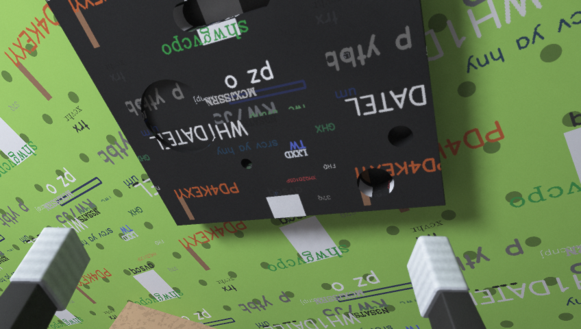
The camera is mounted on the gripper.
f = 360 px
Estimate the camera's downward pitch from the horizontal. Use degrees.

54 deg.

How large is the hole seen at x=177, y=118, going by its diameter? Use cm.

4 cm.

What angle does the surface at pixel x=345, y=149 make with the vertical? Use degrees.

90 deg.

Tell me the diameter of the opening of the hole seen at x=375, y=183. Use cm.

2 cm.

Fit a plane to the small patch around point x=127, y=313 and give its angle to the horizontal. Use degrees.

90 deg.

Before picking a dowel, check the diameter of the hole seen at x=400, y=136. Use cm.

1 cm.

